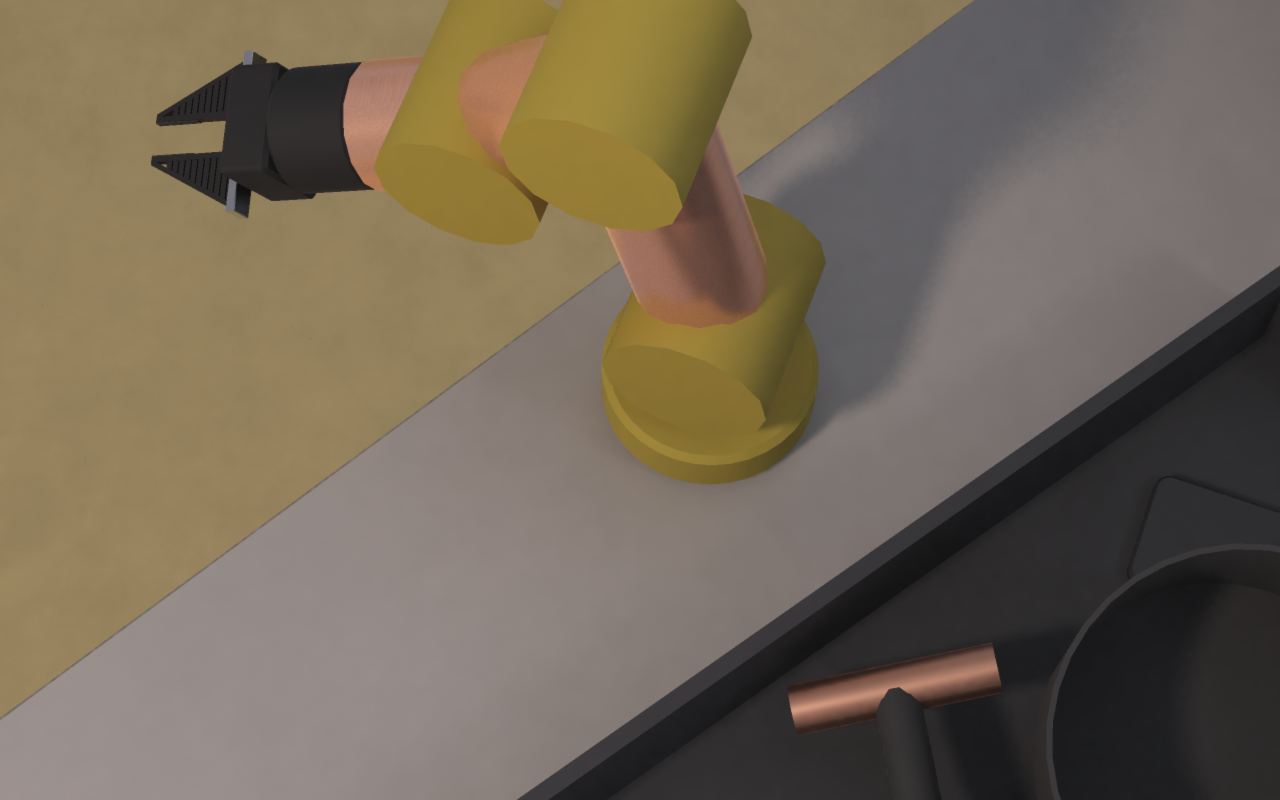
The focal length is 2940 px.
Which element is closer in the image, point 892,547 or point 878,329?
point 892,547

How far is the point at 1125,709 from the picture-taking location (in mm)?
1553

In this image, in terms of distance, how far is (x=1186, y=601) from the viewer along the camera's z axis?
5.124 ft

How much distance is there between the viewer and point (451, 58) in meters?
1.53

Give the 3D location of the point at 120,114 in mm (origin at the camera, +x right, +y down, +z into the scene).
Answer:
(-467, -257, 2645)

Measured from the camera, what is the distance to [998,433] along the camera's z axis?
5.503 ft

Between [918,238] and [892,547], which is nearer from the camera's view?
[892,547]

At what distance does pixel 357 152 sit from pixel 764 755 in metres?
0.39

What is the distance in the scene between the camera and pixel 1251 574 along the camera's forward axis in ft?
5.00

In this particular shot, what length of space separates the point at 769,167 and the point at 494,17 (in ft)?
0.88

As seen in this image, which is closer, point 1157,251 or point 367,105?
point 367,105

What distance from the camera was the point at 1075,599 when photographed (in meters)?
1.63

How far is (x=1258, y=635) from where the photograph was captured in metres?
1.56

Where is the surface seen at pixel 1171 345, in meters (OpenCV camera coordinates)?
(0.292, -0.030, 1.619)

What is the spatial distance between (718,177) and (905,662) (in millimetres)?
282

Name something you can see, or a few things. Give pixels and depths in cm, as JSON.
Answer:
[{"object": "hammer", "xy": [898, 708], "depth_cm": 153.3}]

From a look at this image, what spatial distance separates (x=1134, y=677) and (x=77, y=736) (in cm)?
56.8

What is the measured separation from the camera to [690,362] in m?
1.54
